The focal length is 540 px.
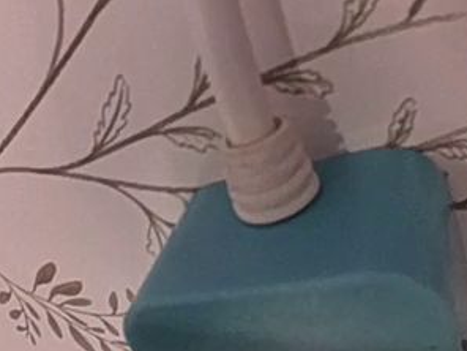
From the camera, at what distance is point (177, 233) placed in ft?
0.283

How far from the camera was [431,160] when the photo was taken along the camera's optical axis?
8.3 cm

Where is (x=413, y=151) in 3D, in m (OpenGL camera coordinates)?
(0.029, 0.004, -0.083)

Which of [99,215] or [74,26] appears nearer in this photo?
[74,26]

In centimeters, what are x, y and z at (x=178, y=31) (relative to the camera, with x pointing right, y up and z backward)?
(-0.9, 2.3, -8.5)

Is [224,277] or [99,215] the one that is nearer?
[224,277]

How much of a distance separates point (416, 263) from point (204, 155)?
4.5 centimetres

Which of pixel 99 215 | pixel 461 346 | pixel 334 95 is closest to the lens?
pixel 461 346

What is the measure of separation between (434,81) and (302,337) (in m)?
0.042

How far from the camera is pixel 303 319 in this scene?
0.217 feet

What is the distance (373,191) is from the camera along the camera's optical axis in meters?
0.076

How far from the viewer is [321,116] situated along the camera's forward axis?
0.085m

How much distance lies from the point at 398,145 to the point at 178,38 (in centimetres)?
4.0

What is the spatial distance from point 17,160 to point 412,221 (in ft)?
0.272

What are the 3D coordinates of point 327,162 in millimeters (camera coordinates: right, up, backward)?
(15, 2, -87)

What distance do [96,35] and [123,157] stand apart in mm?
24

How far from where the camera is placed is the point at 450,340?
61 mm

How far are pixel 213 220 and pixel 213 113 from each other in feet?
0.060

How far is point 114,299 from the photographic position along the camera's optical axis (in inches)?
4.88

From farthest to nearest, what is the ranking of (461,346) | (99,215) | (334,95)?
(99,215)
(334,95)
(461,346)

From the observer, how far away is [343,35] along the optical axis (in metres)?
0.077

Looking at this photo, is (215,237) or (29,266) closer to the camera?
(215,237)

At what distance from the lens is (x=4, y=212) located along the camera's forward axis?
121 millimetres
